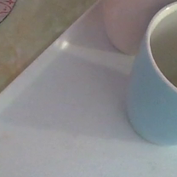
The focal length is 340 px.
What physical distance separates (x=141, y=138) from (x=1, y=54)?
149 millimetres

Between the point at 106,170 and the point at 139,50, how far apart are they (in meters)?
0.105

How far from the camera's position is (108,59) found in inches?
12.69

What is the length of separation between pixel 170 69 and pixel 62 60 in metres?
0.098

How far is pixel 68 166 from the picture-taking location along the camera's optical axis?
271 mm

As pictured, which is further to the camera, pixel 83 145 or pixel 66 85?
pixel 66 85

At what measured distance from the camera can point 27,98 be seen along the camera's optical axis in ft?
0.958

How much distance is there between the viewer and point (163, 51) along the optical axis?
0.265 meters

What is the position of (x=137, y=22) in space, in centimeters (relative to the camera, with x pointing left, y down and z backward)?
(-3.9, -5.3, -26.9)

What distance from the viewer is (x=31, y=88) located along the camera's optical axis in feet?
0.973

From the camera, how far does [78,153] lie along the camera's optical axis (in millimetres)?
277

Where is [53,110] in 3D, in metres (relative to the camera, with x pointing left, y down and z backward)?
(0.030, 0.019, -0.291)

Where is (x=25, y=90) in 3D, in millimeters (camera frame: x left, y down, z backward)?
(56, 2, -295)

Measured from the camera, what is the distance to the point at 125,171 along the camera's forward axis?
275mm

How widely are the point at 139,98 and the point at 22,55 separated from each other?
13.0 cm

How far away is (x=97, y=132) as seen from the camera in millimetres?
288

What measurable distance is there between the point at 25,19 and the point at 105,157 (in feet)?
0.520

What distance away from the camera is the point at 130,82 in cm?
25.9

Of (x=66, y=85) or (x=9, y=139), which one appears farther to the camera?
(x=66, y=85)

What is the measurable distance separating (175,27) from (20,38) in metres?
0.153
